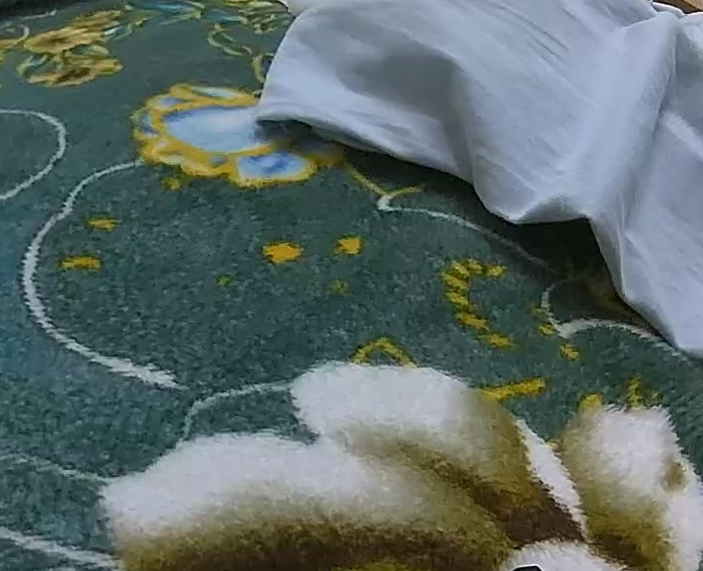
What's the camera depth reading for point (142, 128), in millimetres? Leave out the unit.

219

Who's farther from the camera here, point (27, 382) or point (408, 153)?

point (408, 153)

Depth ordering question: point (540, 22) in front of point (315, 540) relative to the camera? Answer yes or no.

no

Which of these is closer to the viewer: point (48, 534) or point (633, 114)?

point (48, 534)

